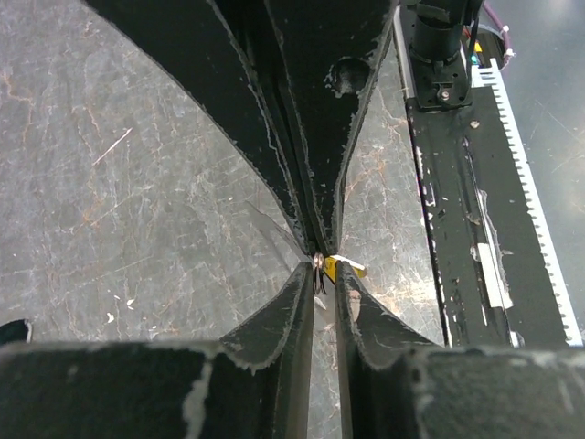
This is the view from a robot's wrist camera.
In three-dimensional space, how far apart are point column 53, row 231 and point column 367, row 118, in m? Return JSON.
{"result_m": 0.410}
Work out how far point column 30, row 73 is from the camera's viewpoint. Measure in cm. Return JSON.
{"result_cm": 62.9}
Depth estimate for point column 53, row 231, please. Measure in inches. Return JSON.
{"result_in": 19.7}
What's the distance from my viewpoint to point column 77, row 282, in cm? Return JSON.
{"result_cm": 46.6}
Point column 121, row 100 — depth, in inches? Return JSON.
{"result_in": 22.7}
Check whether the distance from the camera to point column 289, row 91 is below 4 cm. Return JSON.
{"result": false}
